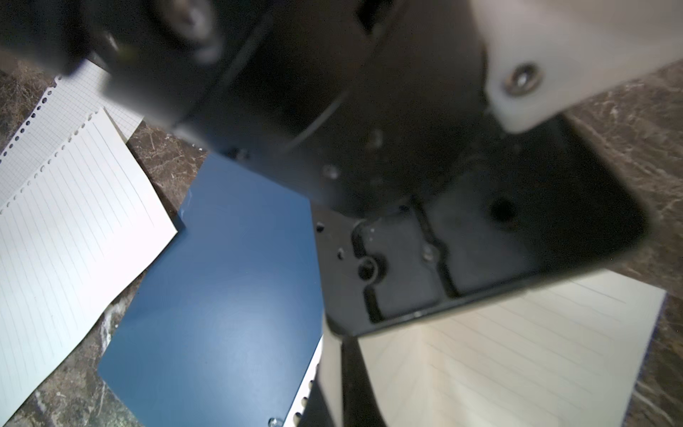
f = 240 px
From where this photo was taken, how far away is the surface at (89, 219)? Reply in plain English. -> I'd estimate 0.212 meters.
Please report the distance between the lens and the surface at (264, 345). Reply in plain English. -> Roughly 0.161 meters from the viewpoint.
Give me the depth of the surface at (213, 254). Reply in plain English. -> That's 0.184 meters.
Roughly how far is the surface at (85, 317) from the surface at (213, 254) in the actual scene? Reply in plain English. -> About 0.119 meters.
